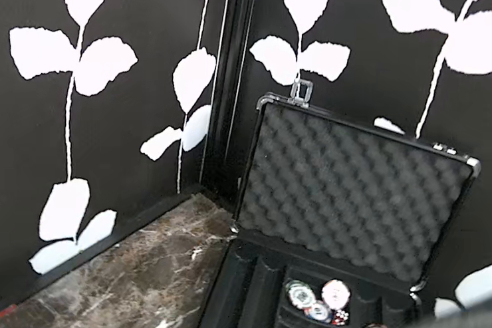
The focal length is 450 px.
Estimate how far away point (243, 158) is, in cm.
83.4
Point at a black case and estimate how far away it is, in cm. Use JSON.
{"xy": [352, 196], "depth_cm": 64.4}
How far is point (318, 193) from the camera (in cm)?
65.3
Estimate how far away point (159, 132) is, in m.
0.711
